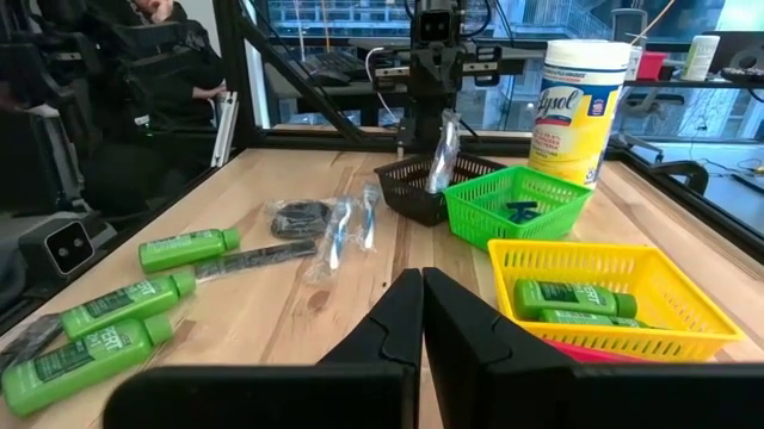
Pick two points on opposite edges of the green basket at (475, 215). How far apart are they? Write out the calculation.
Actual size ≈ 16.3 cm
Opposite edges: (449, 217), (591, 193)
Apparent size = √((591 − 449)² + (217 − 193)²) = 144 px
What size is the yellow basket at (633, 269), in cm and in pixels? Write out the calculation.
Actual size ≈ 16.1 cm
Opposite edges: (497, 292), (719, 309)
Apparent size = √((719 − 497)² + (309 − 292)²) = 223 px
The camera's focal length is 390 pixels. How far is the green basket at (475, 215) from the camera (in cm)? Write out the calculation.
Distance from the camera = focal length × actual size / apparent size = 390 × 16.3 / 144 = 44.1 cm
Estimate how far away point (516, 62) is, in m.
1.143
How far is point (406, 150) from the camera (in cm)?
74.7
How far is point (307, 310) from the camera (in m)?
0.355
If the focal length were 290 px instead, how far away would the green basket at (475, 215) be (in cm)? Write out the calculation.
Distance from the camera = focal length × actual size / apparent size = 290 × 16.3 / 144 = 32.8 cm
